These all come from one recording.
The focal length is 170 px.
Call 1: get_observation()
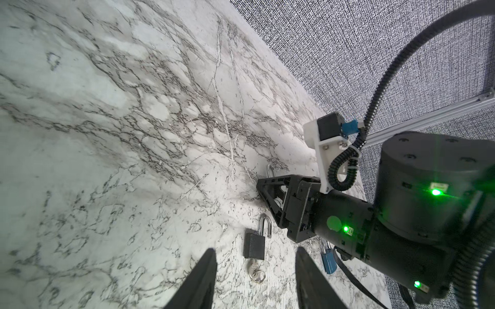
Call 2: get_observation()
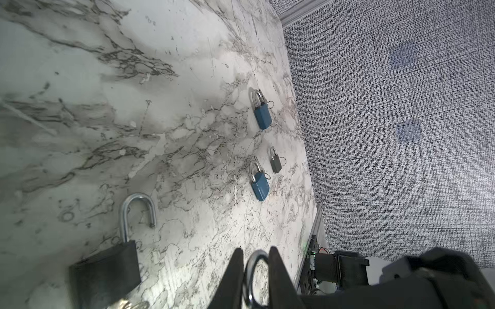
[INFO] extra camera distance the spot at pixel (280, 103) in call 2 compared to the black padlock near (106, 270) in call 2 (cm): 38.5
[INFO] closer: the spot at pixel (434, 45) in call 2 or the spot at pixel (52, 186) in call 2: spot at pixel (52, 186) in call 2
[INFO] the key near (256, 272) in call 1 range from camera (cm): 22.7
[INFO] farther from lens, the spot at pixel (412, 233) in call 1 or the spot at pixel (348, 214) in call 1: spot at pixel (348, 214) in call 1
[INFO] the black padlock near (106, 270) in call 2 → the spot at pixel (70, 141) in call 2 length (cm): 7.6
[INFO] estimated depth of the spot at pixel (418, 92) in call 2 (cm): 56.2
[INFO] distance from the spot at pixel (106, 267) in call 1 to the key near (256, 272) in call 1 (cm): 16.1
